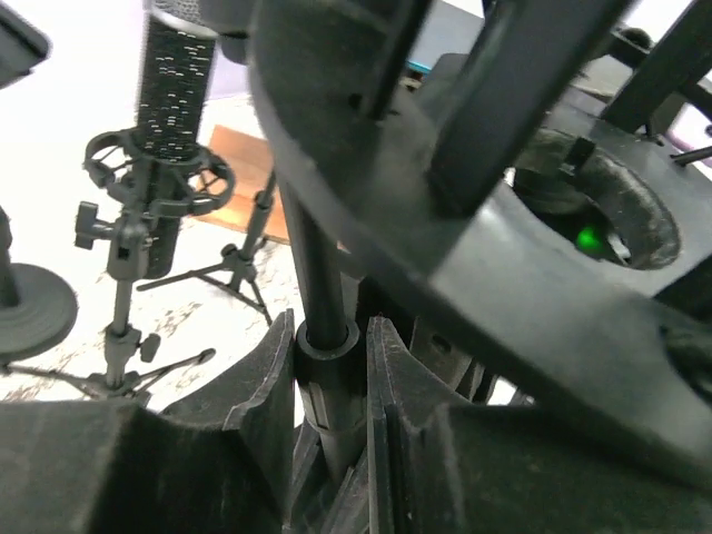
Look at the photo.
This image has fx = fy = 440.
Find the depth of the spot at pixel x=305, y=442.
Approximately 185 millimeters.
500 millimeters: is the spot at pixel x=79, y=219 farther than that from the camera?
No
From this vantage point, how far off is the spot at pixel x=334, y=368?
It's about 125 millimeters away.
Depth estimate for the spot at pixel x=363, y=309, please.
About 172 millimeters from the camera.
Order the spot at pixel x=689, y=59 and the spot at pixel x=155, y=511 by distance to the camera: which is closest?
The spot at pixel x=155, y=511 is nearer.
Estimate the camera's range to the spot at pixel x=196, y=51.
Estimated at 248 millimeters.
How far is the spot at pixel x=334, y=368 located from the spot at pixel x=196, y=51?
About 216 millimeters.
